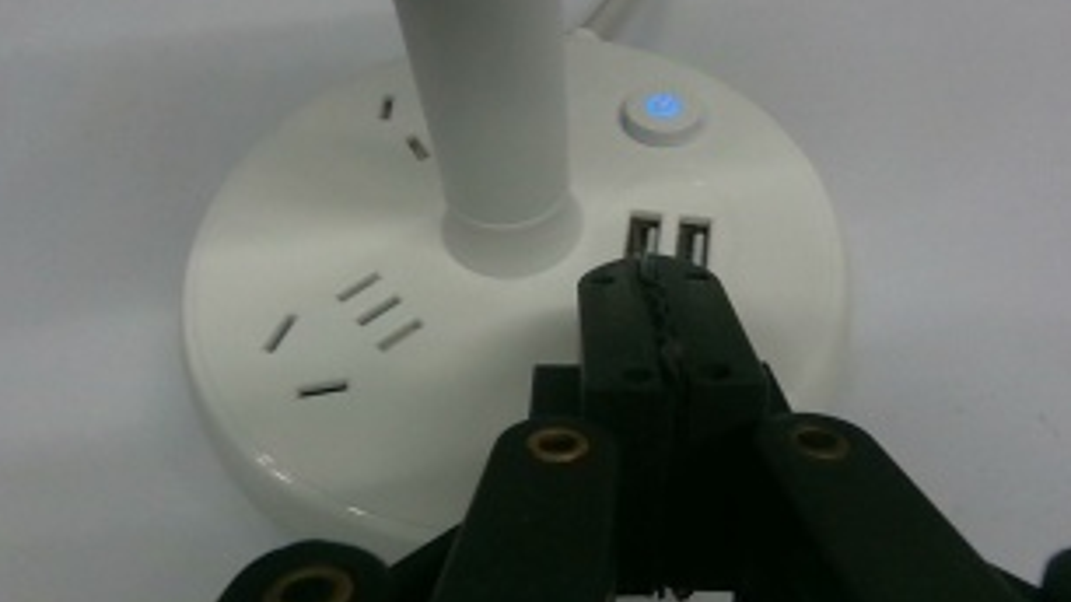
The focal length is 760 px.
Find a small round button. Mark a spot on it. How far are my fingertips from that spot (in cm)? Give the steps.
Where the fingertips would meet: pixel (635, 348), depth: about 11.4 cm
Small round button: pixel (659, 113), depth: about 14.9 cm
Forward = object depth - fingertip depth = 14.9 - 11.4 = 3.5 cm
Right of the fingertips: about 0.8 cm
Down from the fingertips: about -4.3 cm
Straight-line distance = sqrt(forward^2 + right^2 + down^2) = sqrt(3.5^2 + 0.8^2 + (-4.3)^2) = 5.6 cm
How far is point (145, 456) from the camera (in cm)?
14.5
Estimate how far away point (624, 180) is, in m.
0.141
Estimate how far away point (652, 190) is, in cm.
13.9
